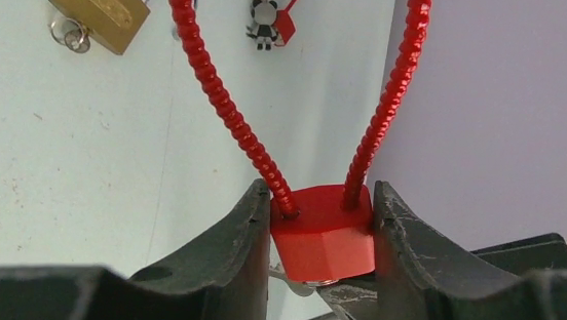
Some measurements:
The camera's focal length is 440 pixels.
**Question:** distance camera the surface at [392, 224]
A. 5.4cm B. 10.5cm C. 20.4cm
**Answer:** B

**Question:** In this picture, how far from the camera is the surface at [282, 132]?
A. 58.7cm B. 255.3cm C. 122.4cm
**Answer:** A

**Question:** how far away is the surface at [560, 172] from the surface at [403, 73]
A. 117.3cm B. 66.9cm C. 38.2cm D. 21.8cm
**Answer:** B

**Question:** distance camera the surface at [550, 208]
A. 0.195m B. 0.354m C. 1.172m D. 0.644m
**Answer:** D

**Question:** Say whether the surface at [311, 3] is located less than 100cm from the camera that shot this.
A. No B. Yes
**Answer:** B

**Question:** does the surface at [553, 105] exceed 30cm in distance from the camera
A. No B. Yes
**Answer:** B

